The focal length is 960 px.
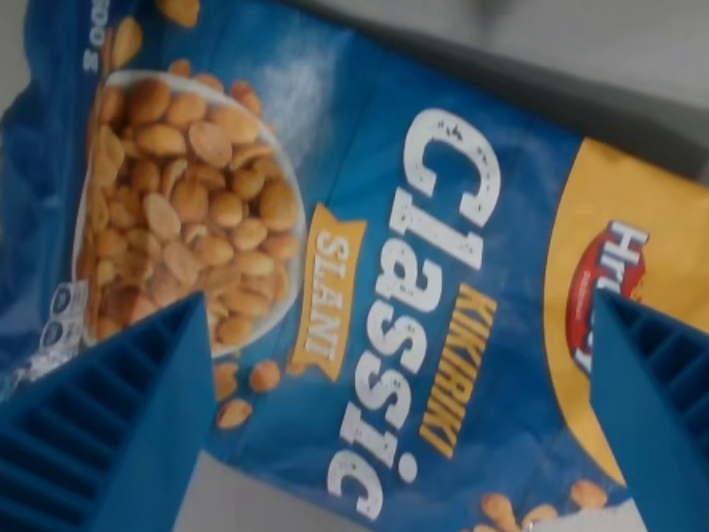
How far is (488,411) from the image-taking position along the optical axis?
0.926 ft

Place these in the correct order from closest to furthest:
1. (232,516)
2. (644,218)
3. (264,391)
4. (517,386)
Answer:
(644,218) → (517,386) → (264,391) → (232,516)

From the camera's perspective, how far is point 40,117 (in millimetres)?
251

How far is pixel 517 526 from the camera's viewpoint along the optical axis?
0.29 metres

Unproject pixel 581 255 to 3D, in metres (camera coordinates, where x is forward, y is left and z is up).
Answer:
(0.265, -0.063, 0.003)

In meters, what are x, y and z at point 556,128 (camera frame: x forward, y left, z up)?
(0.257, -0.054, 0.037)

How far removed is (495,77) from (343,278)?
7.2 centimetres

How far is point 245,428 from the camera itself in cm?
30.6

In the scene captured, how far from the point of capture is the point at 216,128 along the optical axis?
0.27 meters

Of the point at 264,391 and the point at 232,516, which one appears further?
the point at 232,516

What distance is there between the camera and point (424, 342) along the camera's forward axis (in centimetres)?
28.4

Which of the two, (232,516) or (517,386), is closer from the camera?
(517,386)

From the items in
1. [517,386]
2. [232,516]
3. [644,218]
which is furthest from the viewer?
[232,516]

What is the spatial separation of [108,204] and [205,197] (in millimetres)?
28

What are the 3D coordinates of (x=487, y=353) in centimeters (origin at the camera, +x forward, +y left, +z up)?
(27.9, -3.9, -2.5)

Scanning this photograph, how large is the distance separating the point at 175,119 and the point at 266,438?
0.10 meters

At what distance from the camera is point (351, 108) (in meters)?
0.27

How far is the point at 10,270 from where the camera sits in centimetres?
25.9

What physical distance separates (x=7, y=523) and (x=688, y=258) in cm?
20.3

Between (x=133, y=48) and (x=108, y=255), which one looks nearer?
(x=133, y=48)

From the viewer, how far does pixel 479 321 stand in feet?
0.91
